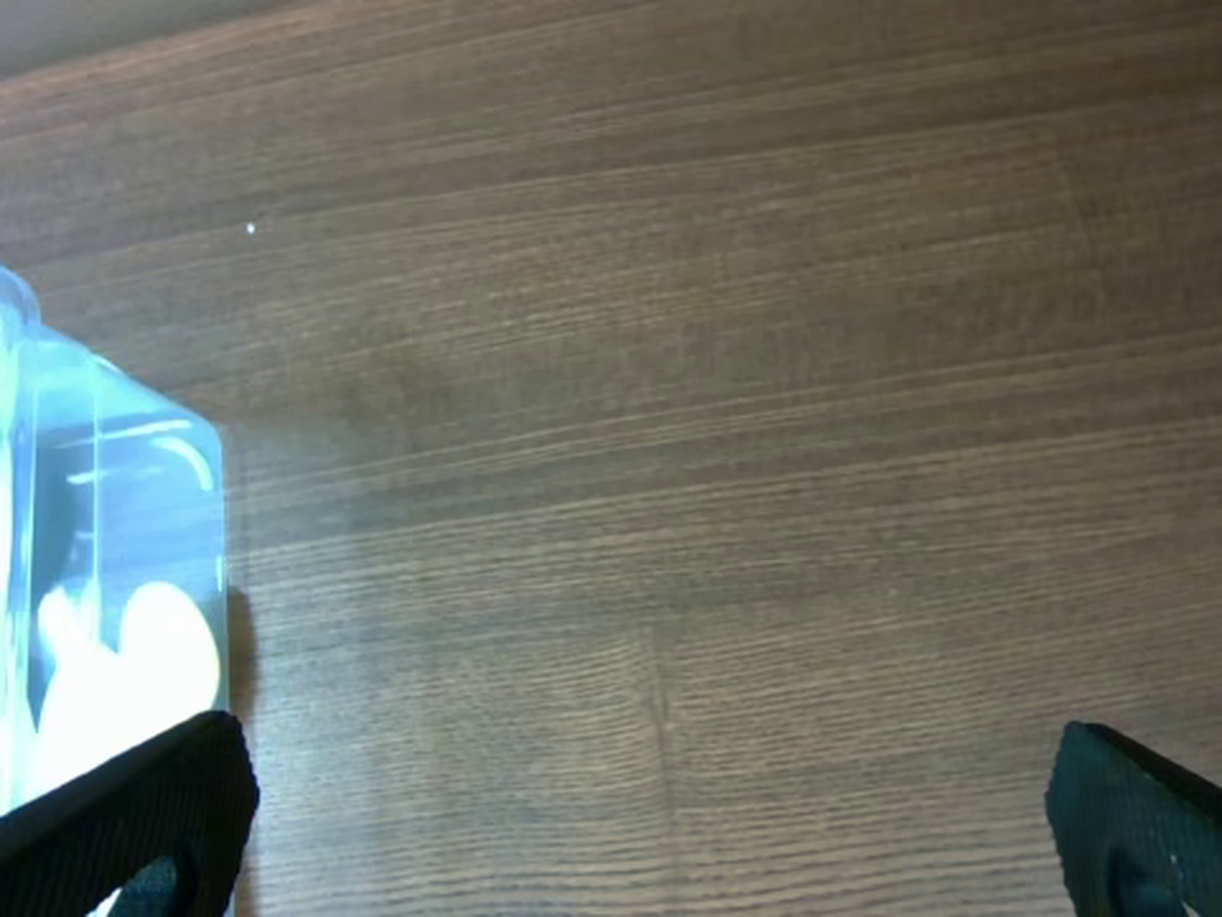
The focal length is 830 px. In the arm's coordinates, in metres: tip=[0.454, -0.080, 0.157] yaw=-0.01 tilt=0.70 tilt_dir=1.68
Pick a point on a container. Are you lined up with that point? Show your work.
Container: at (31, 472)
Spot straight below the gripper: (701, 709)
Offset right in the image ≈ -0.212 m
Offset up in the image ≈ 0.070 m
Image right, in the arm's axes = (cos(yaw), sin(yaw)) = (cos(-0.01), sin(-0.01)) = (1.000, -0.010)
Image up, in the arm's axes = (-sin(yaw), cos(yaw)) = (0.010, 1.000)
Move = offset right × image right + offset up × image up = -0.212 × (1.000, -0.010) + 0.070 × (0.010, 1.000) = (-0.211, 0.072) m
New position = tip + move = (0.454, -0.080) + (-0.211, 0.072) = (0.243, -0.008) m
Length of the move = √((-0.211)² + 0.072²) = 0.223 m
Lined up (within 0.02 m)? 0.223 ≥ 0.02, so no
